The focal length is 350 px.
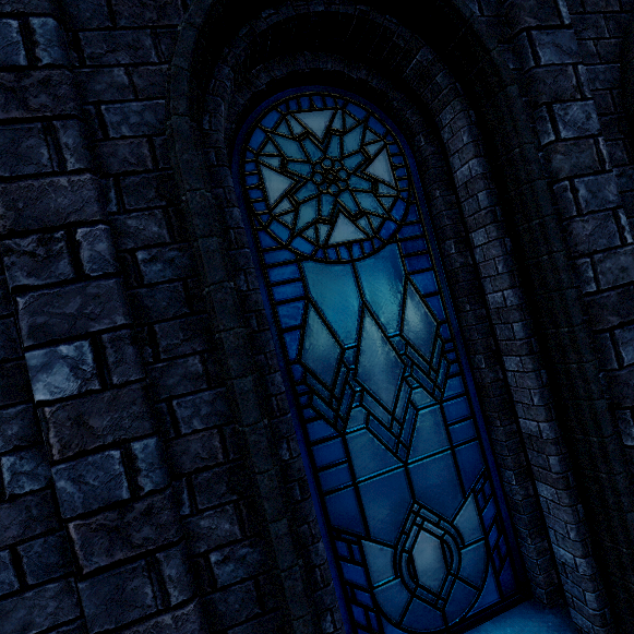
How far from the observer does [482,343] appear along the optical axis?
2352 mm

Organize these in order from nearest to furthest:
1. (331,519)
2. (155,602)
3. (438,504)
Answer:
(155,602) < (331,519) < (438,504)

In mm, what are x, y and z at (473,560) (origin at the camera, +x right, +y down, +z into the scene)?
(1035, 1619, 2290)

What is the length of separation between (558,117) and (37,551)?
358 cm

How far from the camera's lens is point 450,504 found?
229 centimetres

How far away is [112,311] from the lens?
153 cm

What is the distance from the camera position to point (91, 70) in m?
1.68

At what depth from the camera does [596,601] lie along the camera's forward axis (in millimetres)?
1945

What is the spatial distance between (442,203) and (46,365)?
2.40 meters

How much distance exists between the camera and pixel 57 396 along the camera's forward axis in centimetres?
145

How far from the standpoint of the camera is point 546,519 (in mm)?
2136

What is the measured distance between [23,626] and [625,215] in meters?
3.93

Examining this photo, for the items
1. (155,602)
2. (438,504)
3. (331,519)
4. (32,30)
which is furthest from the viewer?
(438,504)

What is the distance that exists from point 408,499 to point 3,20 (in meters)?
3.24

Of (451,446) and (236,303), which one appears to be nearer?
(236,303)

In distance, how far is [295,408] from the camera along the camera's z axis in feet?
6.98

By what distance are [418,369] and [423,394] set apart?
0.17 m

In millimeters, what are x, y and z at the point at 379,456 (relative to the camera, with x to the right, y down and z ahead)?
(396, 897, 2218)

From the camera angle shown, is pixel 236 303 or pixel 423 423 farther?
pixel 423 423

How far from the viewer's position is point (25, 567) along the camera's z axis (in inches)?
55.5

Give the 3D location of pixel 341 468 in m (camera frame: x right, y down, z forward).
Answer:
(0.15, 0.95, 2.15)

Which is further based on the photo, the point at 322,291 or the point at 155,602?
the point at 322,291

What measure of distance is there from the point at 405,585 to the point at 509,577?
2.52 ft
